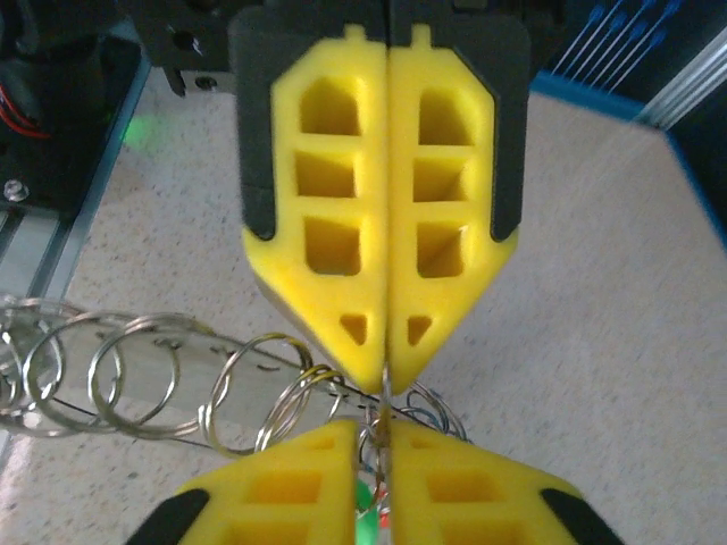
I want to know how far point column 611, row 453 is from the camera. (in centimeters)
35.7 cm.
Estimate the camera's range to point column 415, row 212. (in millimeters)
79 mm.
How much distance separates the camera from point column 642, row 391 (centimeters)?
40.1 cm.
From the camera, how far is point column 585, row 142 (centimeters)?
59.6 cm.
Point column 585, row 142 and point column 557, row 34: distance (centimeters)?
55.8 cm.
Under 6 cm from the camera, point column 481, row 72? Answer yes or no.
No.
